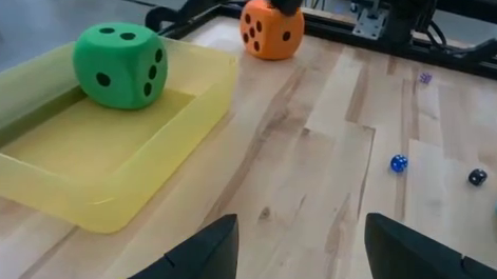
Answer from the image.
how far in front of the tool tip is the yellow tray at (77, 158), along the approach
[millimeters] Around 230 mm to go.
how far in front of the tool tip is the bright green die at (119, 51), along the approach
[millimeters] Around 288 mm to go.
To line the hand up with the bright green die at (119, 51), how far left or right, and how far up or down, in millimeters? Translate 177 mm left and 48 mm up.
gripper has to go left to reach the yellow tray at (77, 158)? yes
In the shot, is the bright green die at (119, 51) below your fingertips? No.
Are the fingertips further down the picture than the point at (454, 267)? No.
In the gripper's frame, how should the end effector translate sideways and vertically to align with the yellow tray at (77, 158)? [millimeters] Shift 211 mm left and 55 mm down.
